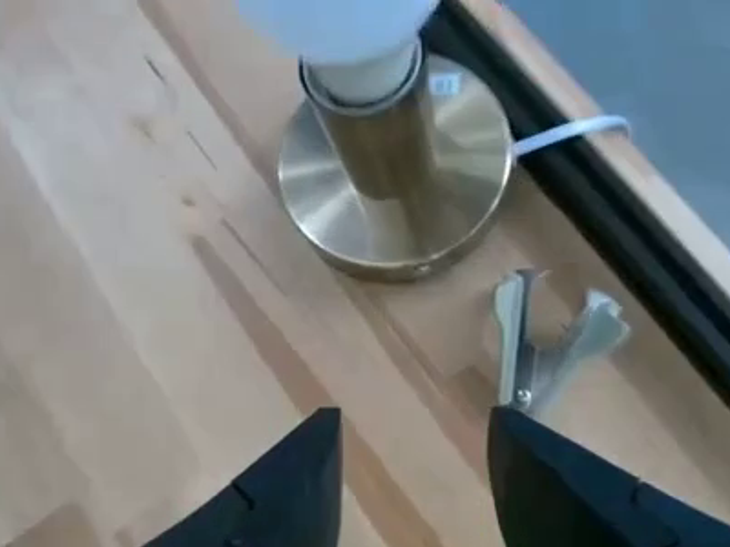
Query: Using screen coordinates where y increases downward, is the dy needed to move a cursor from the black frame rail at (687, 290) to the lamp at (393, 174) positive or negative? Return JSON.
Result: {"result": "negative"}
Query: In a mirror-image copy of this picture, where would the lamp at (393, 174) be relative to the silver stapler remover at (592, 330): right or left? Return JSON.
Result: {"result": "right"}
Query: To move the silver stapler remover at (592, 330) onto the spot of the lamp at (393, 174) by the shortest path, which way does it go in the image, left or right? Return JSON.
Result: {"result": "left"}
